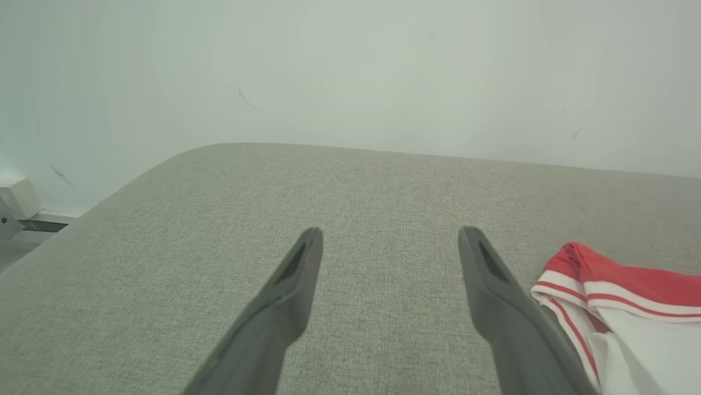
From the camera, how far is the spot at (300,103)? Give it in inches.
24.9
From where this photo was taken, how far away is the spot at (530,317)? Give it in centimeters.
6.8
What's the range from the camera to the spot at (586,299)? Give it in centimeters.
20.3
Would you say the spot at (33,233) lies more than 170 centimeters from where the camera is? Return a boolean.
false
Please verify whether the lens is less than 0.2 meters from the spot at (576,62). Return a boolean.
false
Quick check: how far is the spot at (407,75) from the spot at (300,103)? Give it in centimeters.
19.4
